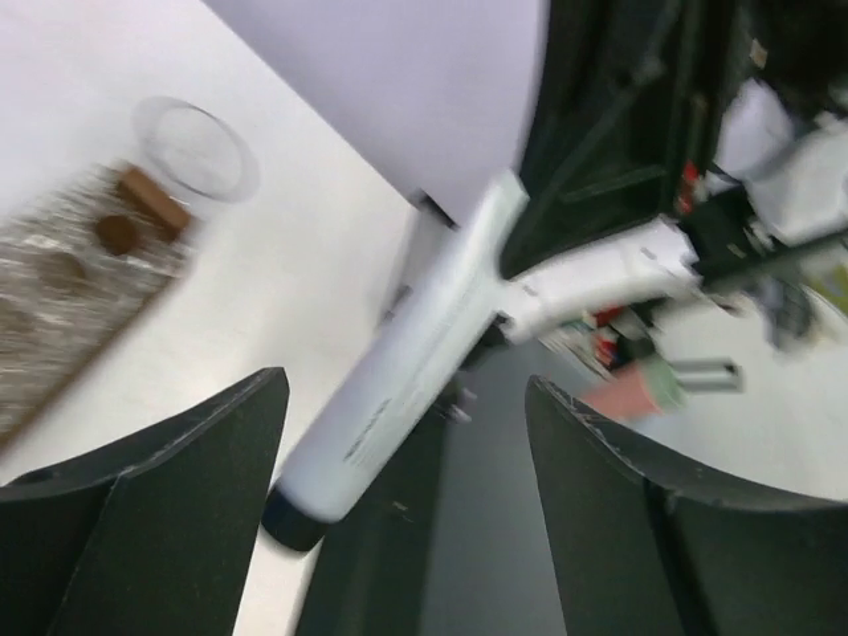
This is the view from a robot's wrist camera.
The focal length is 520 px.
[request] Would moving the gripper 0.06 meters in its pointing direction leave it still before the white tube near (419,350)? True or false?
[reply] false
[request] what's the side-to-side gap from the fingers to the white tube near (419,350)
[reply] right: 0.004 meters
